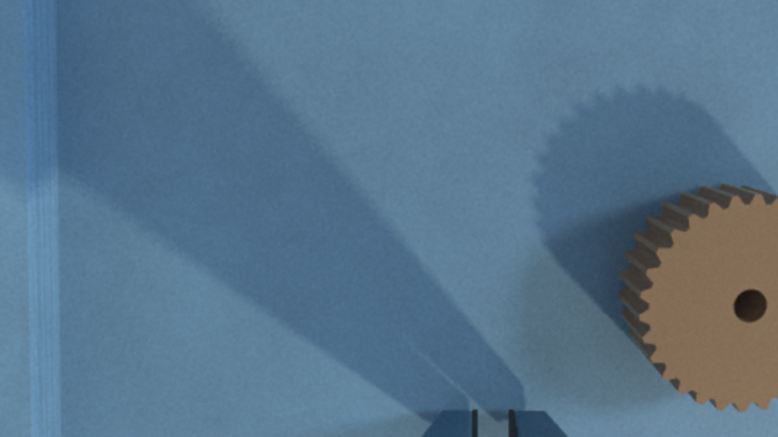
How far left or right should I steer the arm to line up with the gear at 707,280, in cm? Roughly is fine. right: 4
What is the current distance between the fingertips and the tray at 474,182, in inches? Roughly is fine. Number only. 2
